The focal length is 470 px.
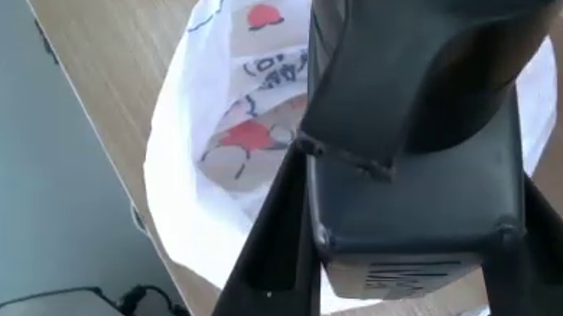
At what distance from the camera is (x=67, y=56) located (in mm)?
462

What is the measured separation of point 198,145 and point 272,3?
0.14 m

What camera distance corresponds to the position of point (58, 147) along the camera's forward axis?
4.022 feet

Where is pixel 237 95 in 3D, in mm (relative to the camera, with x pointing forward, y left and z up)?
(410, 35, 53)

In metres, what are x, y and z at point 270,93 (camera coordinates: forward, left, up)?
(0.418, 0.008, 0.057)

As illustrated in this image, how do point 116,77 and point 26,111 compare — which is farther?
point 26,111

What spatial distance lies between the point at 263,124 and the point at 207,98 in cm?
7.9

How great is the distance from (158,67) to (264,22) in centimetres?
12.0

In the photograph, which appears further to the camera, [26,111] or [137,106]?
[26,111]

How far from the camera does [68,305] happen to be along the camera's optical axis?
2.787 feet

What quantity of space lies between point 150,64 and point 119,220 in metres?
0.76

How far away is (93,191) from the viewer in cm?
117.0

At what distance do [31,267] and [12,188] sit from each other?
0.20 metres

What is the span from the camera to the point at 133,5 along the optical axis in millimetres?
487

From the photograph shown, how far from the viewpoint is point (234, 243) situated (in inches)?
11.61

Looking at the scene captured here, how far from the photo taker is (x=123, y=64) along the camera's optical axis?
1.497 feet

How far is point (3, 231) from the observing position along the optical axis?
114.3cm

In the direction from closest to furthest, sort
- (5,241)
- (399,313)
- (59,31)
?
(399,313)
(59,31)
(5,241)

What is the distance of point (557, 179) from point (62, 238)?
1.05 metres

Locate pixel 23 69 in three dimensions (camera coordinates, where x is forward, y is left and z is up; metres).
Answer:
(1.328, 0.657, 0.228)

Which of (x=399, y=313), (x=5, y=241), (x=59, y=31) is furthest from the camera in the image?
(x=5, y=241)

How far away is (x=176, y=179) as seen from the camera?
313 millimetres
